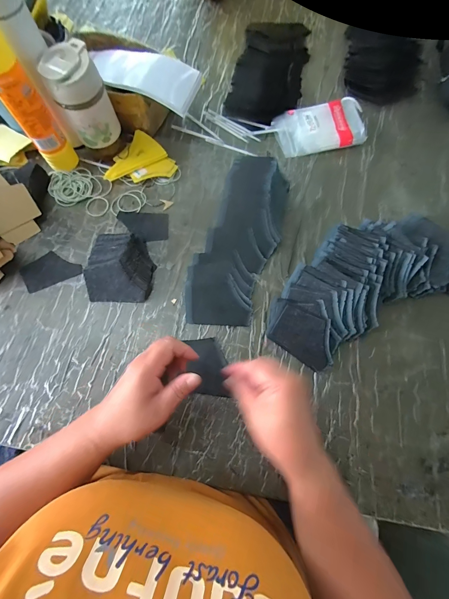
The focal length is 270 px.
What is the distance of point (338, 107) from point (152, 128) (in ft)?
1.229

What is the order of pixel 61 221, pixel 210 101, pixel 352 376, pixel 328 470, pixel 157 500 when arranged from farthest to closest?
pixel 210 101
pixel 61 221
pixel 352 376
pixel 328 470
pixel 157 500

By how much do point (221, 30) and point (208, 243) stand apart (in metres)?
0.571

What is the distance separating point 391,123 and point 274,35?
34.1cm

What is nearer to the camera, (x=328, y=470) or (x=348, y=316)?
(x=328, y=470)

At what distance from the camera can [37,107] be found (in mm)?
417

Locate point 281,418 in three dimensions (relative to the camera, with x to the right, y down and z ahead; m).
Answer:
(0.057, 0.119, 0.268)

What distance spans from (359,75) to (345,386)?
2.135 ft

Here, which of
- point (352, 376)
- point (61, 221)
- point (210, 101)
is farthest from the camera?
point (210, 101)

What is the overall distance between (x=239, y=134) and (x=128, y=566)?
0.644 m

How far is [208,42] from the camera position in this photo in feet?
2.069

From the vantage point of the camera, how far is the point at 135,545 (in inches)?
7.92

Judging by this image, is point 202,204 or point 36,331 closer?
point 36,331

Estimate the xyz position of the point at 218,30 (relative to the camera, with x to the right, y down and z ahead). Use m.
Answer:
(-0.014, -0.646, 0.641)

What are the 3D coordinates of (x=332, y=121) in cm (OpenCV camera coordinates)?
(20.9, -34.7, 51.9)

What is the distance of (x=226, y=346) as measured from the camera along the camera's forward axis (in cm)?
41.3

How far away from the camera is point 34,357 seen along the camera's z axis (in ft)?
1.338

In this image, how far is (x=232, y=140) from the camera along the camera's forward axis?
54.6 cm

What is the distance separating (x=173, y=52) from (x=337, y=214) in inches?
21.30

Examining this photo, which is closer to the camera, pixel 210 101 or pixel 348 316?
pixel 348 316

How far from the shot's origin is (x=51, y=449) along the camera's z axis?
0.284 metres

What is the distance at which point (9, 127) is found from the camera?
53.9cm

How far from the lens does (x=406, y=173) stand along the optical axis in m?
0.508
